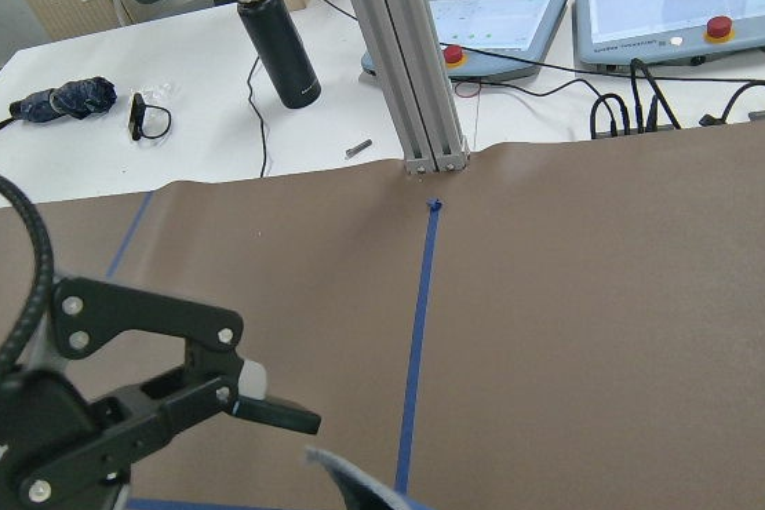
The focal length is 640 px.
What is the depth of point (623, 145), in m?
0.656
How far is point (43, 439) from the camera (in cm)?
21.8
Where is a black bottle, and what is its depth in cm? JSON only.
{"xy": [279, 37], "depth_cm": 97.9}
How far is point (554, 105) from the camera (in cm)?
87.7
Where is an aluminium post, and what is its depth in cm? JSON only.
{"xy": [397, 46], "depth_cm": 58.2}
